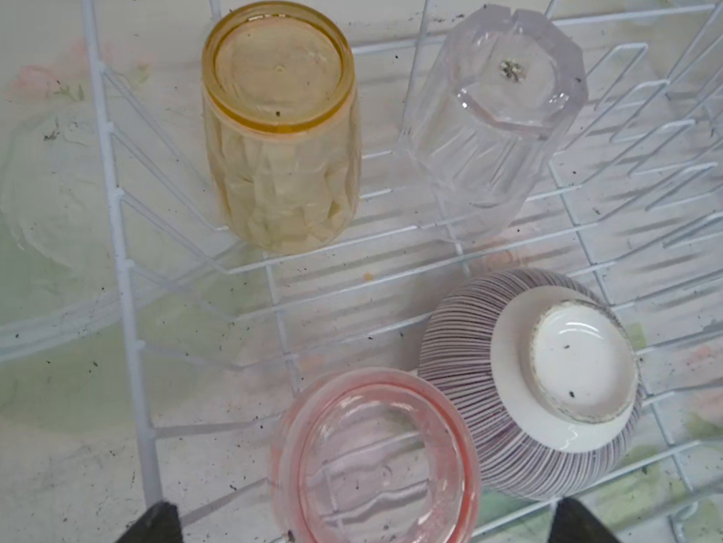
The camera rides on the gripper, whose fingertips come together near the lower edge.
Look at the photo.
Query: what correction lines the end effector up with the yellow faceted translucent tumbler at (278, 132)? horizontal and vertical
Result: left by 33 mm, then up by 52 mm
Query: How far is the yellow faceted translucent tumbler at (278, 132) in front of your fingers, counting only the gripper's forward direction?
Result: about 122 mm
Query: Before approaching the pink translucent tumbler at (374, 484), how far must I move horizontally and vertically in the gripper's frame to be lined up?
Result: right by 6 mm, then down by 117 mm
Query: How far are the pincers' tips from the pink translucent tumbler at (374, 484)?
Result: about 160 mm
